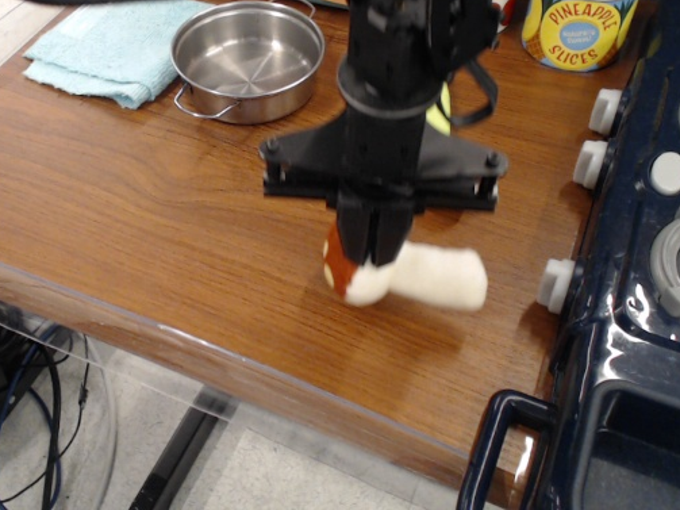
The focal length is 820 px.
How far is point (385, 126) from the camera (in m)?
0.314
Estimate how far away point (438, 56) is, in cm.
27.5
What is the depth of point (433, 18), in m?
0.258
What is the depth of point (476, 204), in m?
0.355
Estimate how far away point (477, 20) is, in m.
0.281
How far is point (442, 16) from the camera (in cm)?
26.1
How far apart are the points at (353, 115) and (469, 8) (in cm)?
6.3
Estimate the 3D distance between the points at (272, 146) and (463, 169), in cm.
7.9
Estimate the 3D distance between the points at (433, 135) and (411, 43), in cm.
8.1
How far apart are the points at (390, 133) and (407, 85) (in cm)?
3.0
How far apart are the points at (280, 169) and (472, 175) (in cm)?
8.1
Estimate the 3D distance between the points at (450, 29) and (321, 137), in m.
0.093
